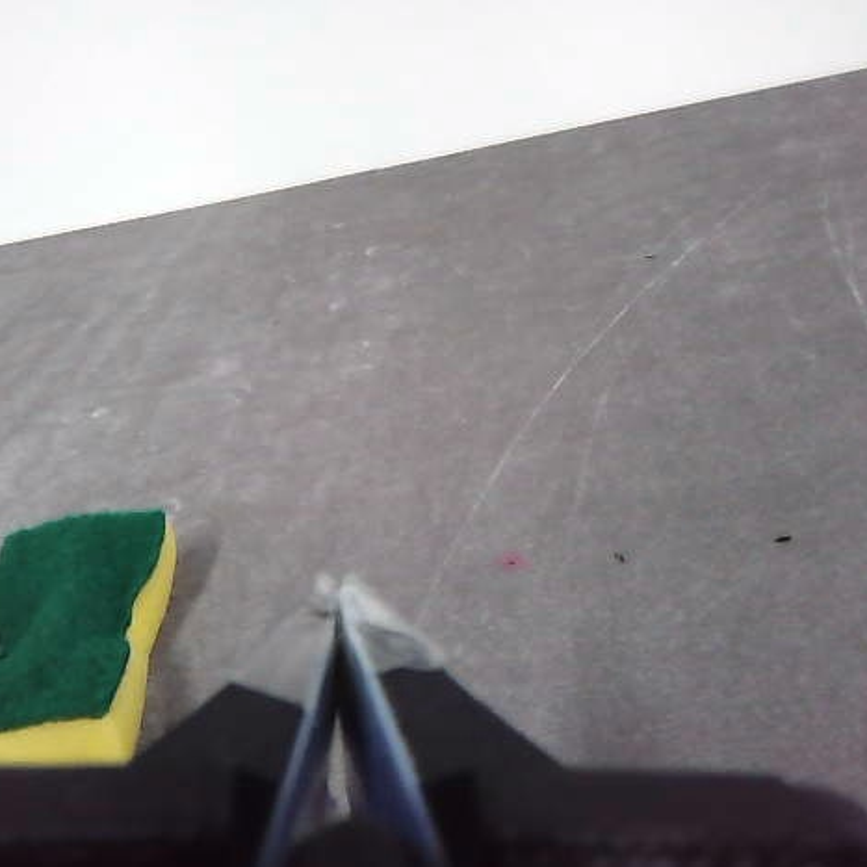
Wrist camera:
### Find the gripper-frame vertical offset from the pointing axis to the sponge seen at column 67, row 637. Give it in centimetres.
8.8 centimetres down

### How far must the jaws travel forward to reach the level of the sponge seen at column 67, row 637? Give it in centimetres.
12.1 centimetres

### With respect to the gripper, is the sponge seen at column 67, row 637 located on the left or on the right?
Left

